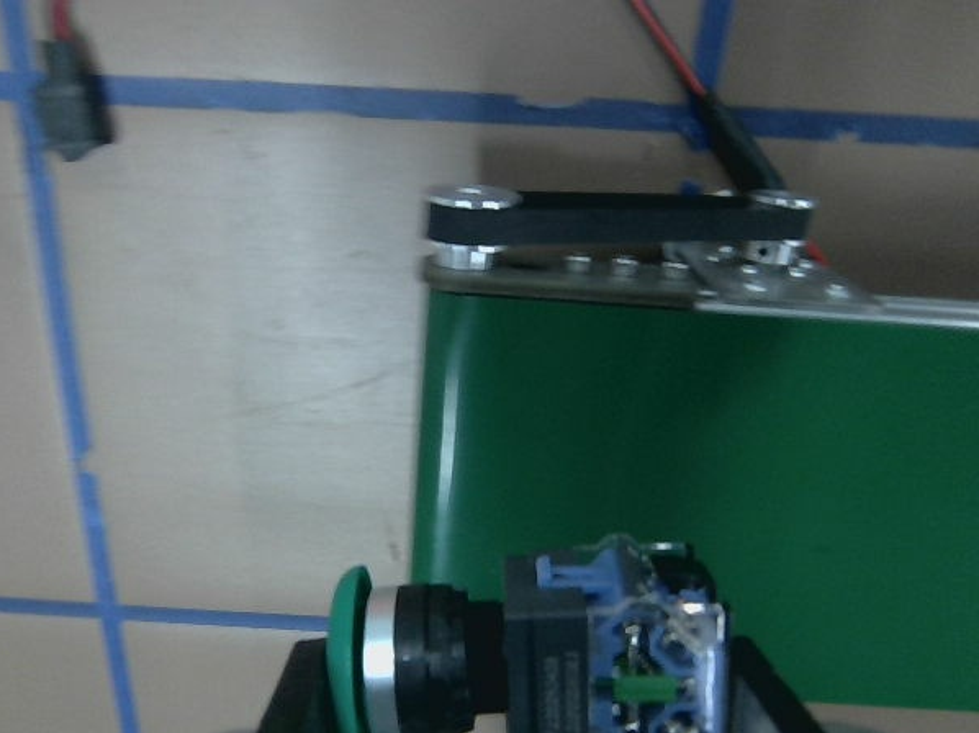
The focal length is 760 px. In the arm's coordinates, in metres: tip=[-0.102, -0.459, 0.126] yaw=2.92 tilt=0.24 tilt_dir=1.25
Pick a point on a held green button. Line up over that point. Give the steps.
Held green button: pixel (537, 678)
Going straight down, the gripper lands at: (518, 667)
Gap right in the picture ≈ 0.002 m
Gap up in the picture ≈ 0.019 m
Picture right, in the arm's axes = (cos(yaw), sin(yaw)) = (cos(2.92), sin(2.92)) = (-0.976, 0.220)
Picture up, in the arm's axes = (-sin(yaw), cos(yaw)) = (-0.220, -0.976)
Move = gap right * picture right + gap up * picture up = 0.002 * (-0.976, 0.220) + 0.019 * (-0.220, -0.976) = (-0.006, -0.018) m
New position = tip + move = (-0.102, -0.459) + (-0.006, -0.018) = (-0.108, -0.477) m
Distance to move = sqrt((-0.006)^2 + (-0.018)^2) = 0.019 m
Lined up already (within 0.02 m)? 0.019 < 0.02, so yes
